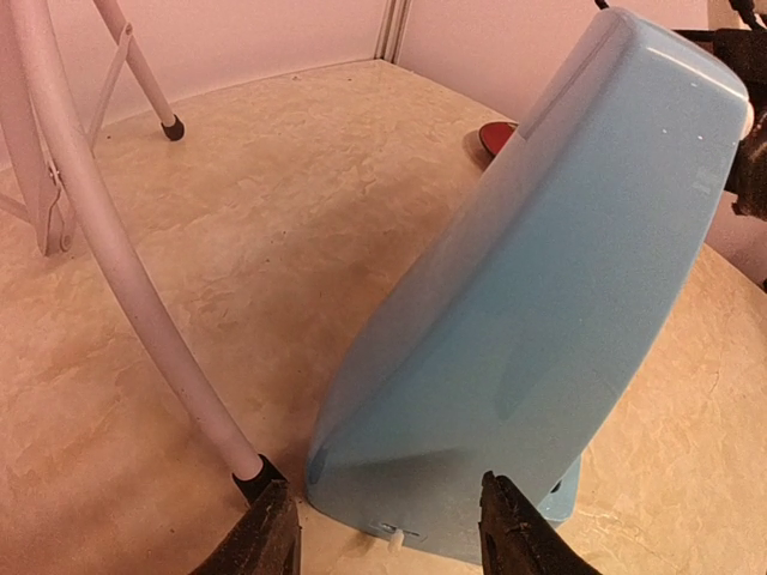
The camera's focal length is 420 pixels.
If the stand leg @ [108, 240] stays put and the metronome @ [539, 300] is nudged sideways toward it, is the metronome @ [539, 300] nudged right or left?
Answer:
Left.
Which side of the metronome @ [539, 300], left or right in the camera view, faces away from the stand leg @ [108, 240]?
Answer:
Right.
